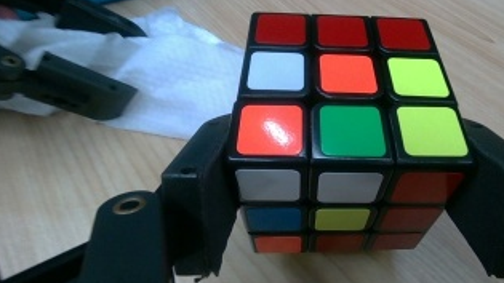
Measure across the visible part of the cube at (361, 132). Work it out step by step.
Actual size ≈ 4.8 cm
Edge pixels: (231, 132), (463, 132)
Apparent size = 463 - 231 = 232 px
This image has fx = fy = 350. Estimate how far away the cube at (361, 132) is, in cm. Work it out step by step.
Depth = focal length · actual size / apparent size = 350 · 4.8 / 232 = 7.2 cm
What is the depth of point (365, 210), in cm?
8.1
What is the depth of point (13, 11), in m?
0.160
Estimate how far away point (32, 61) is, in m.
0.148
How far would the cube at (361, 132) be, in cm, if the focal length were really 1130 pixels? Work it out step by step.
Depth = focal length · actual size / apparent size = 1130 · 4.8 / 232 = 23.4 cm
